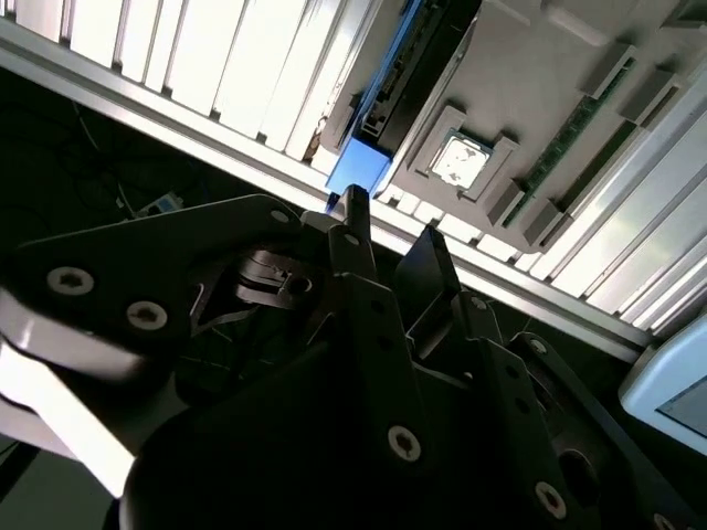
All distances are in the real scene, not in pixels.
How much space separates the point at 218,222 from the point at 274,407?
0.046 metres

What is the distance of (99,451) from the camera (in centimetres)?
6.4

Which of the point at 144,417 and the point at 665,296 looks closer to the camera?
the point at 144,417

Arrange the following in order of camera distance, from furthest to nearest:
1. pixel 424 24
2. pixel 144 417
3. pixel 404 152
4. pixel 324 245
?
pixel 404 152, pixel 424 24, pixel 324 245, pixel 144 417

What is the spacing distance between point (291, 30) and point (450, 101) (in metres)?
0.124

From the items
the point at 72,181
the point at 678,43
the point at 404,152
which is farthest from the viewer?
the point at 72,181

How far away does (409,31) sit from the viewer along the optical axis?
0.558 ft

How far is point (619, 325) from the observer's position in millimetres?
414

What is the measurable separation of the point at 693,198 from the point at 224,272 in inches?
15.42

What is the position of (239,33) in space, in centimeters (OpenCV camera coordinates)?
(-8.1, -16.5, 31.3)

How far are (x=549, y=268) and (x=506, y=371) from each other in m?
0.326

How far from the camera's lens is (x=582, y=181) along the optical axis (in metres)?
0.331

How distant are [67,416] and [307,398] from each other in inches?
1.45

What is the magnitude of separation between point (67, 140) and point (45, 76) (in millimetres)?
1086

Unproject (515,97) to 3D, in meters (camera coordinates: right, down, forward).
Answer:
(0.117, -0.119, 0.311)

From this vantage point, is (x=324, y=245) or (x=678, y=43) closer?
(x=324, y=245)

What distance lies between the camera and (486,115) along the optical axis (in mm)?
319

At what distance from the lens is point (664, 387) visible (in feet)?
1.317

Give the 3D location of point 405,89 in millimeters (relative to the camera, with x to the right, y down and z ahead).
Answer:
(22, -71, 178)

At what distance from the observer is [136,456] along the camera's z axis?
0.060 m

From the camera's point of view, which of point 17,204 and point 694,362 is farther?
point 17,204

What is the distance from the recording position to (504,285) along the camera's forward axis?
1.323ft

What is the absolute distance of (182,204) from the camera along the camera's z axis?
1307 mm
